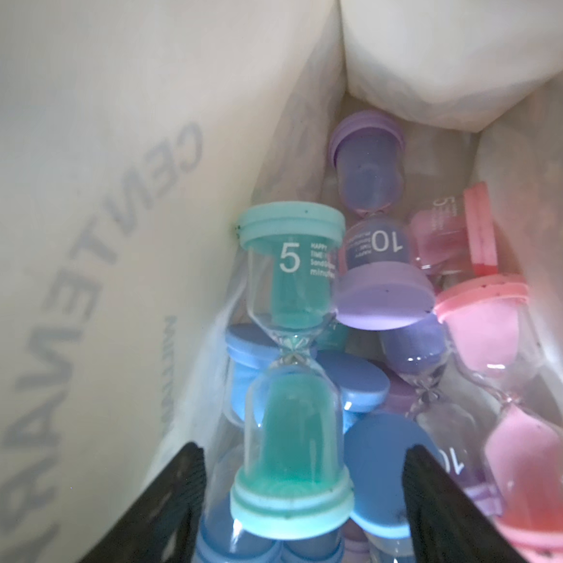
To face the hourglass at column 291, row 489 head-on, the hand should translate 0.007 metres to the left and 0.017 metres down.
